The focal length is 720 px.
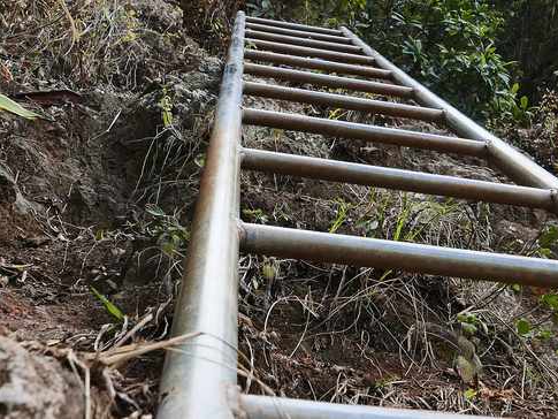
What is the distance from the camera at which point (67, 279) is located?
5.47ft

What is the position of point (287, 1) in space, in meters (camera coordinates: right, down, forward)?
(0.05, -1.23, 4.32)

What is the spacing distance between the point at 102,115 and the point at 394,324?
3.94ft

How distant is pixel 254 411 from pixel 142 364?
1.25 feet

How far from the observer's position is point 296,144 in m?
2.22

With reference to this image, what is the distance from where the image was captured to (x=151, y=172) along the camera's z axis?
2.09 metres

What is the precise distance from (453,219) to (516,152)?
14.5 inches

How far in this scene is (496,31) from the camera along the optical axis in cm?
523

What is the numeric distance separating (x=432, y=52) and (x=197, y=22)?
1.62 metres

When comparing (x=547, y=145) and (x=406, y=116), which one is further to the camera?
(x=547, y=145)

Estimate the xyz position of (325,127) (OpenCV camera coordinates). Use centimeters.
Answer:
(11, -19, 167)

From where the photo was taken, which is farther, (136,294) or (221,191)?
(136,294)

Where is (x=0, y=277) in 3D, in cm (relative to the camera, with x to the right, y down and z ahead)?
(-58, 14, 157)

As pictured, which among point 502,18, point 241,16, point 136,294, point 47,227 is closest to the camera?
point 136,294

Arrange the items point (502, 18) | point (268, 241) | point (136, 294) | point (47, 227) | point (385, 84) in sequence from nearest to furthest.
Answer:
point (268, 241)
point (136, 294)
point (47, 227)
point (385, 84)
point (502, 18)

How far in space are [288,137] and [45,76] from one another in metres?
0.82

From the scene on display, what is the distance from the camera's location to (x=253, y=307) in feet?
5.05

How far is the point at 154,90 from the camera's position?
2450 mm

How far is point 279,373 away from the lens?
1337mm

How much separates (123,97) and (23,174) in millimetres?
593

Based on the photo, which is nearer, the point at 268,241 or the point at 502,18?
the point at 268,241

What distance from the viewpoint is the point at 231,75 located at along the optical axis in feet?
6.99

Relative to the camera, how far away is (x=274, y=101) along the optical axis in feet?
8.46
